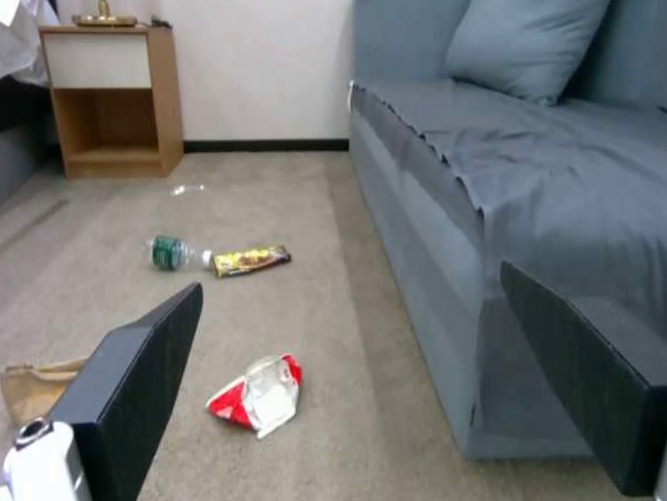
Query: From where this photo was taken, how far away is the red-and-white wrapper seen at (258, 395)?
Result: 61.0cm
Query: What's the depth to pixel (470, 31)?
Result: 139.8cm
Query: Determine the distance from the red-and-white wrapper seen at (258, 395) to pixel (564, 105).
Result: 95.1cm
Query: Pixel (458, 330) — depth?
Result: 51.3cm
